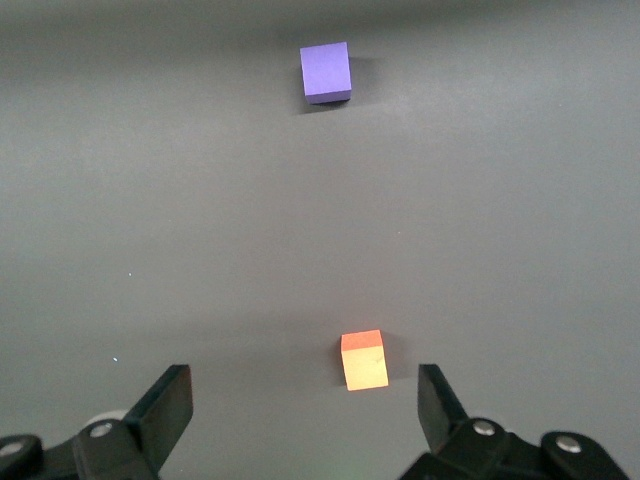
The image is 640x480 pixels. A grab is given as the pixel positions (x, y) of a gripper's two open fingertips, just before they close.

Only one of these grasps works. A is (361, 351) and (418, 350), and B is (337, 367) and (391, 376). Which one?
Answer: B

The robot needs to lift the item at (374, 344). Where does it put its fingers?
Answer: [[338, 360], [390, 354]]

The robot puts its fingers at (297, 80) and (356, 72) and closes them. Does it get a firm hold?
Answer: Yes

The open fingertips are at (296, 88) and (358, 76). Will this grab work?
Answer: Yes

